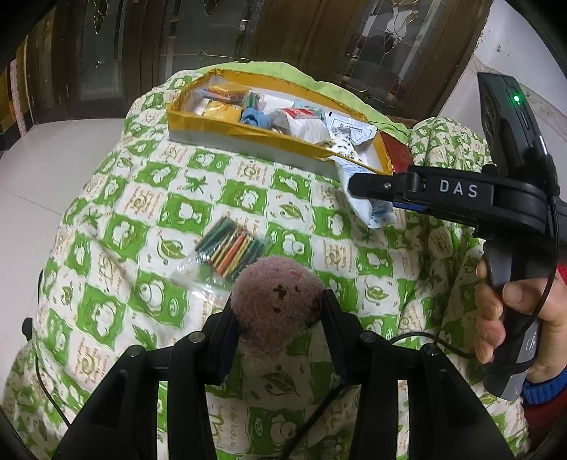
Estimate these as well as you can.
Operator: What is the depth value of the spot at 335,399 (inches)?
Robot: It's 5.1 in away.
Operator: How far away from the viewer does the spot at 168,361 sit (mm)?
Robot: About 66 mm.
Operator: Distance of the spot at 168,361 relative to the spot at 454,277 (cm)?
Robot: It's about 28.5 cm.
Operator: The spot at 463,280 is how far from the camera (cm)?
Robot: Estimated at 17.9 cm.
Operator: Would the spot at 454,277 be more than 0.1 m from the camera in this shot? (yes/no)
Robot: Yes.
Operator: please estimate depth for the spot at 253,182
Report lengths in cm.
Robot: Roughly 22.3 cm.
